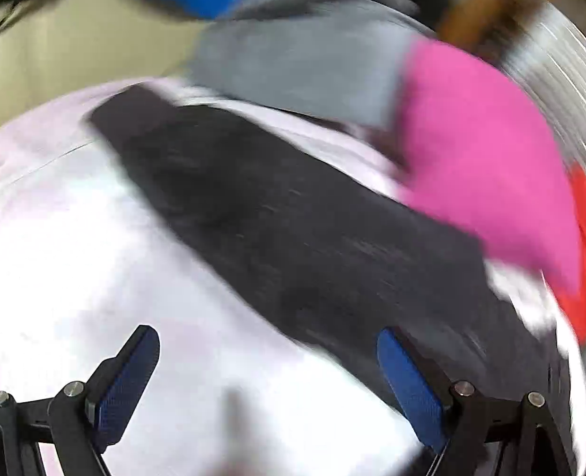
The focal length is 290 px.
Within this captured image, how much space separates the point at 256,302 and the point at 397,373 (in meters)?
0.117

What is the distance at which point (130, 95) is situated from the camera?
0.243 metres

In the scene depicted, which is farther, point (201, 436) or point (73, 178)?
point (73, 178)

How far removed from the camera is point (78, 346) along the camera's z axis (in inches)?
5.10

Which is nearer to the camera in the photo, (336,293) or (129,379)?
(129,379)

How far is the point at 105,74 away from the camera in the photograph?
236 millimetres

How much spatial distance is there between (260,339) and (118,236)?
12.4 cm

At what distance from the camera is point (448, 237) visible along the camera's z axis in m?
0.234

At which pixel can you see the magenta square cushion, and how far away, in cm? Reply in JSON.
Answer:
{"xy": [484, 161], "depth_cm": 29.6}

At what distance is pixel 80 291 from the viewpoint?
0.147 meters

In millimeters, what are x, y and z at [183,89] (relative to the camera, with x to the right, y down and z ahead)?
(-130, -184, 305)

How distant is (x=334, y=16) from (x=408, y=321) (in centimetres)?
44.5

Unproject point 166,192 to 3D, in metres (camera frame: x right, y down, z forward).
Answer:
(-0.095, -0.035, 0.204)

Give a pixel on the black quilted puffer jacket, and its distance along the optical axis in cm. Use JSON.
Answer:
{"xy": [290, 227], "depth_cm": 22.0}

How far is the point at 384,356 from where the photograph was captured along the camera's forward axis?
0.335 ft

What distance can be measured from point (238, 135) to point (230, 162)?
39mm

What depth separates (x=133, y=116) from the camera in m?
0.230

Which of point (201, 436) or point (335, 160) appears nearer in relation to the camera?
point (201, 436)

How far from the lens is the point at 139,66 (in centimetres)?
26.3
